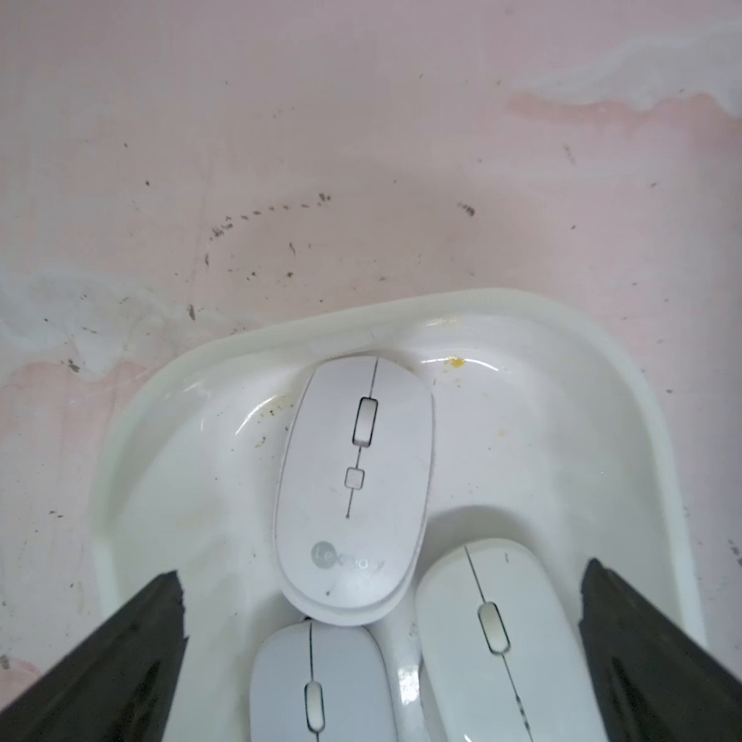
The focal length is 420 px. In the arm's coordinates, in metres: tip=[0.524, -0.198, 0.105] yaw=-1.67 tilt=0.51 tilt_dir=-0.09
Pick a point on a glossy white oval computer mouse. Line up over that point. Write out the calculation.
Glossy white oval computer mouse: pixel (316, 681)
Where the gripper would land: (385, 517)
Offset right in the image ≈ -0.027 m
Offset up in the image ≈ -0.060 m
Image right, in the arm's axes = (cos(yaw), sin(yaw)) = (cos(-1.67), sin(-1.67)) = (-0.099, -0.995)
Image up, in the arm's axes = (-sin(yaw), cos(yaw)) = (0.995, -0.099)
Move = offset right × image right + offset up × image up = -0.027 × (-0.099, -0.995) + (-0.060) × (0.995, -0.099) = (-0.057, 0.033) m
Goal = tip + move = (0.524, -0.198) + (-0.057, 0.033) = (0.467, -0.165) m
Length of the move = √((-0.057)² + 0.033²) = 0.066 m
Lined up before the move (within 0.02 m)? 0.066 ≥ 0.02, so no
